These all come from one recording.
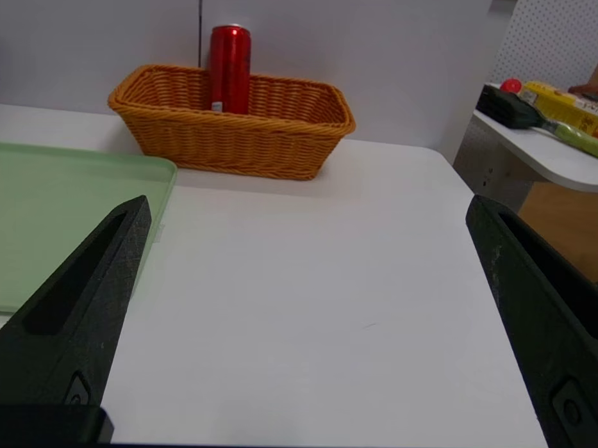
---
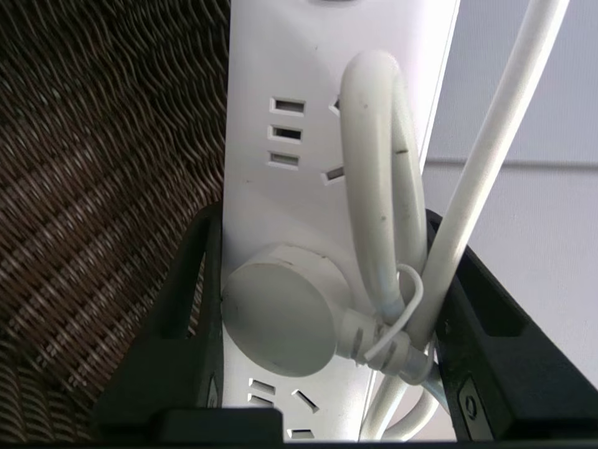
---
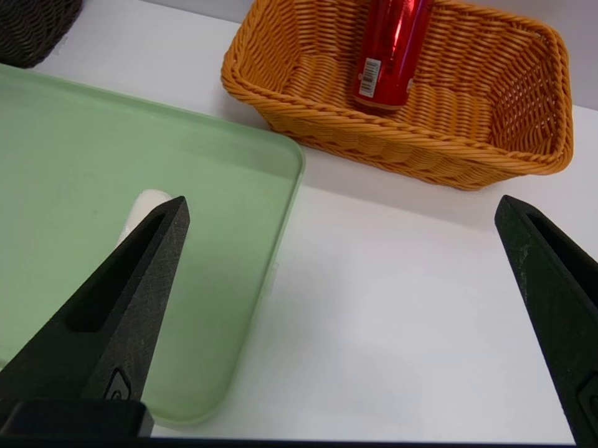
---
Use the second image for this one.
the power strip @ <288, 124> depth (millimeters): 100
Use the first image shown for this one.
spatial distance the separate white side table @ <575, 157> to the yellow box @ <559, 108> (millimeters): 173
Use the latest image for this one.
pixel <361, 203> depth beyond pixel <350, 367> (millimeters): 74
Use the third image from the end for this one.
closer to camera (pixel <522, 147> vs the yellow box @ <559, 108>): pixel <522, 147>
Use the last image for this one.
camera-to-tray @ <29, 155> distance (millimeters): 386
